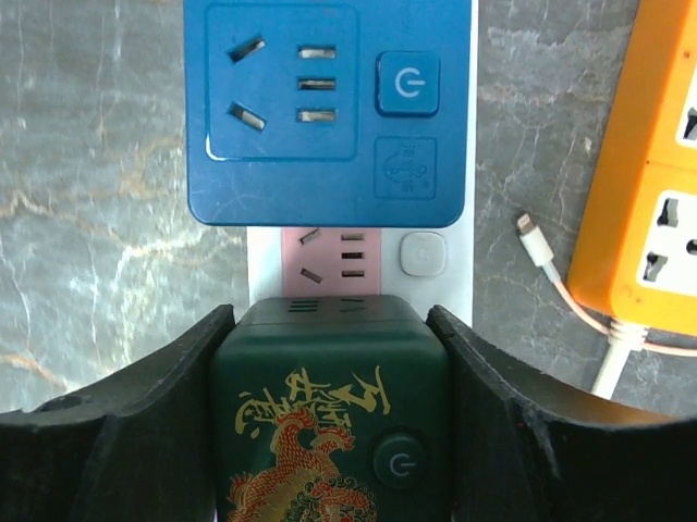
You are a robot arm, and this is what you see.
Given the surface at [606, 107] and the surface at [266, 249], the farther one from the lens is the surface at [606, 107].
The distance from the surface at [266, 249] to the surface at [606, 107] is 14.6 centimeters.
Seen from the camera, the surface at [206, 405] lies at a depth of 10.7 centimeters.
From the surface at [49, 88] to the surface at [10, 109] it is 1.7 centimeters.
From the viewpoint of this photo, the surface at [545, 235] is 19.4 centimeters away.
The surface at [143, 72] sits 17.8 centimeters from the camera.
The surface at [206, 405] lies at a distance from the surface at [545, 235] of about 14.9 centimeters.
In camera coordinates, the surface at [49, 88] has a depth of 17.7 centimeters.
